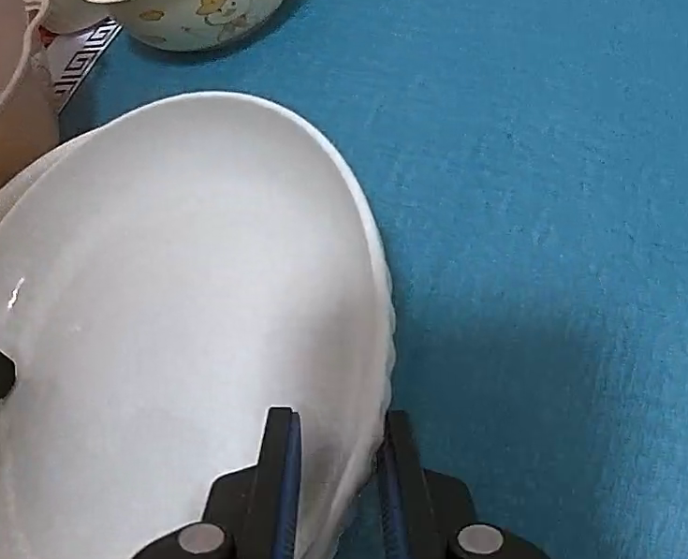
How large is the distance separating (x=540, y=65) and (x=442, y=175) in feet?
0.212

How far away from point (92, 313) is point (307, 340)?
72mm

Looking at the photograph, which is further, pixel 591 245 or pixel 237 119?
pixel 591 245

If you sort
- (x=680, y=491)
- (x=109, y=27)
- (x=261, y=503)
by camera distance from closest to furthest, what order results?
(x=261, y=503)
(x=680, y=491)
(x=109, y=27)

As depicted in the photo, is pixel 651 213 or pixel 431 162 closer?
pixel 651 213

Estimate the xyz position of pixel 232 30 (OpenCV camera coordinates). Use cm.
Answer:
(-4.9, -11.2, 24.1)

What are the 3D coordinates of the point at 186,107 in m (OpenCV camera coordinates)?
(-0.043, -0.047, 0.150)

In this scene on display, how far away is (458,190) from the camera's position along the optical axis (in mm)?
188

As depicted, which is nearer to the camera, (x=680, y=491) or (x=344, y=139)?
(x=680, y=491)

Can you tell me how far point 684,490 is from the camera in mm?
128

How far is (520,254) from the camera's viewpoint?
17.2cm

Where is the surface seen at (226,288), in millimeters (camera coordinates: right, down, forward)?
(-30, 2, 145)

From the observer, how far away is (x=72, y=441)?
14.5 centimetres

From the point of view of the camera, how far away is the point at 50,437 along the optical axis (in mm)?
148

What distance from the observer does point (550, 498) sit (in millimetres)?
137

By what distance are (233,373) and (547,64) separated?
163 millimetres

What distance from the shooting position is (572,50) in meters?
0.203

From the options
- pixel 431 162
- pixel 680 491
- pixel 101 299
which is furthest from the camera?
pixel 431 162

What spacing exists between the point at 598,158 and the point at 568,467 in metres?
0.102

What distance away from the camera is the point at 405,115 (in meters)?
0.209

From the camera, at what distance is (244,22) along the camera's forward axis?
241 millimetres

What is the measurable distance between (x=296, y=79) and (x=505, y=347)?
5.65 inches

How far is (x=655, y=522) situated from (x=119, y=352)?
0.152 m
